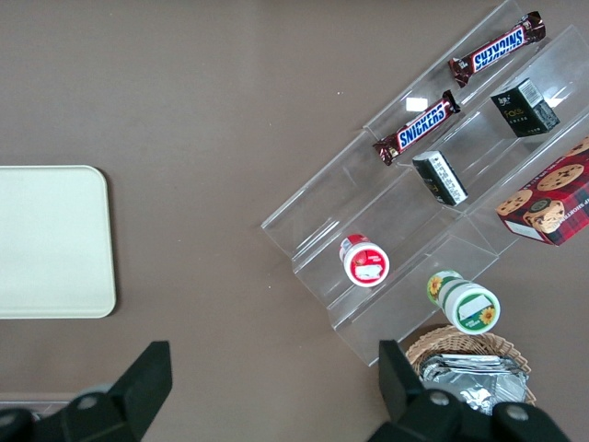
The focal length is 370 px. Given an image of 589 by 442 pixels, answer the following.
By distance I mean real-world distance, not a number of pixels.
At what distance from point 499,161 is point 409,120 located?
15.9cm

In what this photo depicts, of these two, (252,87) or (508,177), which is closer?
(508,177)

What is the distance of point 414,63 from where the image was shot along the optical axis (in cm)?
57.8

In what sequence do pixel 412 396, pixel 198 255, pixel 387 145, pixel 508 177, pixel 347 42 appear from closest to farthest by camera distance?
pixel 412 396
pixel 508 177
pixel 387 145
pixel 347 42
pixel 198 255

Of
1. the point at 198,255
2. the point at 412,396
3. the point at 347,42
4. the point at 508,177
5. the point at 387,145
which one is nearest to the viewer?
the point at 412,396

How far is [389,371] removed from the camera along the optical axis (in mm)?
120

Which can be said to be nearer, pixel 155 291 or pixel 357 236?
pixel 357 236

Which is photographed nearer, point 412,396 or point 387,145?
point 412,396

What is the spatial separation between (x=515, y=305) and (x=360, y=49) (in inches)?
19.76

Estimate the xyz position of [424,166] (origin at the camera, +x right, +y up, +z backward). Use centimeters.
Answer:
(15.0, 6.3, -44.1)

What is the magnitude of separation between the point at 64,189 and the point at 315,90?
444mm

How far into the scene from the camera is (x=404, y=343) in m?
0.661

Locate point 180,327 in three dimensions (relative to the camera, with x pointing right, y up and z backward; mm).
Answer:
(-211, -193, -647)

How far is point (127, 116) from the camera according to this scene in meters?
0.595

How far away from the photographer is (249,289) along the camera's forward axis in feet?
2.078

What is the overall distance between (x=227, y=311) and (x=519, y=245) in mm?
510

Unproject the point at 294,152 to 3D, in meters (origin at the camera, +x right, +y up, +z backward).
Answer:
(-0.009, 0.108, -0.600)

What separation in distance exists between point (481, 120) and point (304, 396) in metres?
0.560

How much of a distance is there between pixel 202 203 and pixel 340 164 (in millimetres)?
239

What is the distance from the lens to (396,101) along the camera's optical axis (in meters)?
0.583

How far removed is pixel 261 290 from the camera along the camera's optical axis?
63.3cm

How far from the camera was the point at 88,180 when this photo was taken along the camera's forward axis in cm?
60.6

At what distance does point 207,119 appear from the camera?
593 millimetres
